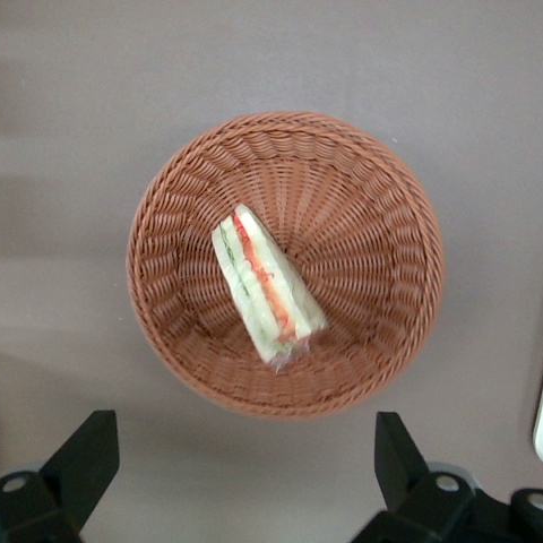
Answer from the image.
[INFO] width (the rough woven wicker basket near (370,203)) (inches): 11
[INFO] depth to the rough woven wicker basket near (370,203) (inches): 17
